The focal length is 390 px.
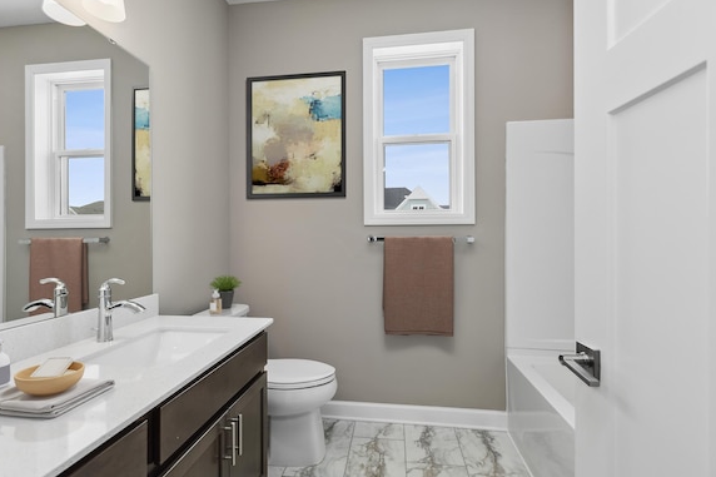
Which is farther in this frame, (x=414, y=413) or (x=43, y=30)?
(x=414, y=413)

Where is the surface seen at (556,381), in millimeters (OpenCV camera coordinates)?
(1158, 837, 2345)

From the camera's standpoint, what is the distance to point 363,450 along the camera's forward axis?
2.17 meters

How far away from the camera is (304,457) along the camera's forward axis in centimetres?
202

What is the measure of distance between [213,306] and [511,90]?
220 cm

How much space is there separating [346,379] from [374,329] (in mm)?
385

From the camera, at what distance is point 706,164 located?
59cm

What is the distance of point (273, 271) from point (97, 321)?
4.14 ft

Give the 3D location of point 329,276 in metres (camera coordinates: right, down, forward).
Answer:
(-0.19, 0.25, 2.61)

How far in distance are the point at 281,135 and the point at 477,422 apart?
87.7 inches

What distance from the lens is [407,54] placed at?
2613 millimetres

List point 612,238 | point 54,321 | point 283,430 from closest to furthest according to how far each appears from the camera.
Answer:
point 612,238, point 54,321, point 283,430

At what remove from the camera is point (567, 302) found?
244 centimetres

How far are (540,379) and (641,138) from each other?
5.50 ft

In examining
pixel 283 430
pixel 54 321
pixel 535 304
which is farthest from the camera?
pixel 535 304

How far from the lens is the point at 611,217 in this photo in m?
0.84

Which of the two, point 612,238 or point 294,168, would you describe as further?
point 294,168

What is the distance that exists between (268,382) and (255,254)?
38.5 inches

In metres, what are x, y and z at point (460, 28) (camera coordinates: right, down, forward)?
(0.63, -1.31, 2.50)

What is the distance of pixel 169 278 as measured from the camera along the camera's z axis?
6.59 ft

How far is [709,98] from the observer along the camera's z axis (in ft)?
1.91

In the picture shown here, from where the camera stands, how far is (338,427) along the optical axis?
8.00 ft

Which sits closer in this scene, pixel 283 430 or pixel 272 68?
pixel 283 430
